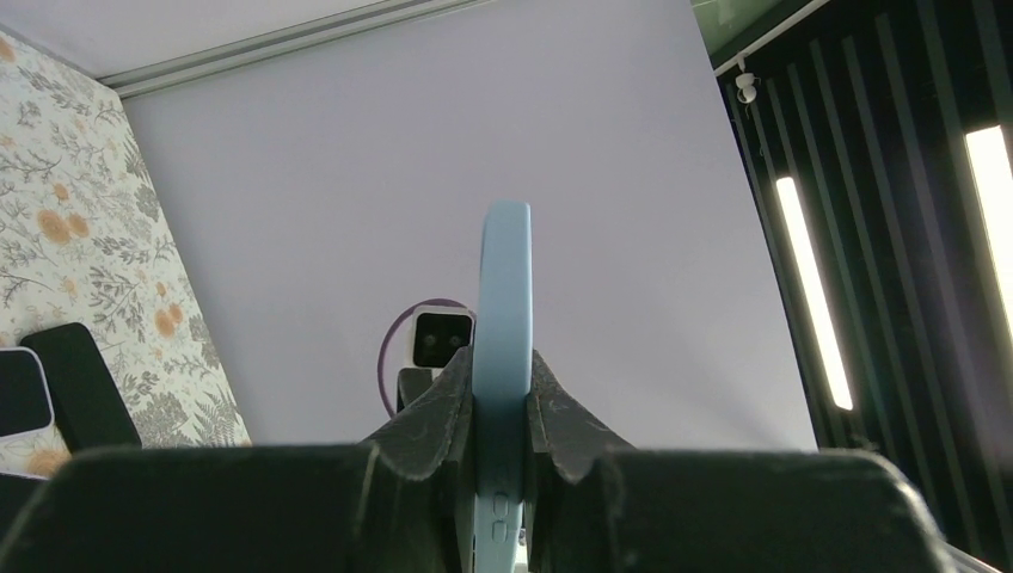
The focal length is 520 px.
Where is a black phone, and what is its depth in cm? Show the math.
Pixel: (26, 406)
Opposite edges: (26, 349), (26, 432)
Size in pixels = 432 − 349 = 83 px
Real size ≈ 7.3 cm
Distance = focal length × real size / size in pixels = 520 × 7.3 / 83 = 45.7 cm
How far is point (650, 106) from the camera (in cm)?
88.4
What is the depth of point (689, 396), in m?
0.916
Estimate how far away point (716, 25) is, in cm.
224.6
